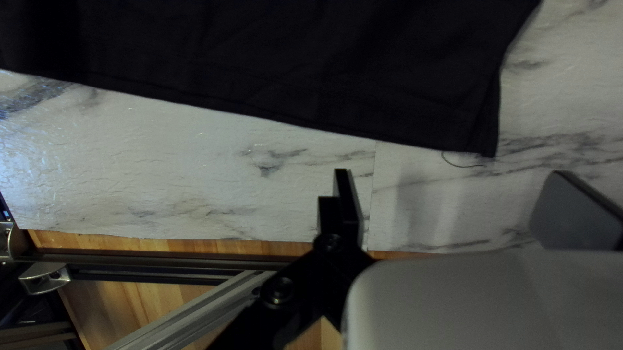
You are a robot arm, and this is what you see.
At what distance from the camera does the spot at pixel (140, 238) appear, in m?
Estimated at 0.306 meters.

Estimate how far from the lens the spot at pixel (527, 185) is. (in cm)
The depth is 24.1 centimeters.

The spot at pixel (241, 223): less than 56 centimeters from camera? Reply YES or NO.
YES

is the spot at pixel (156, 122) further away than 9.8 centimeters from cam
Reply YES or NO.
YES

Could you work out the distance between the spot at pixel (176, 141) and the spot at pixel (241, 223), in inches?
Roughly 3.2 inches.

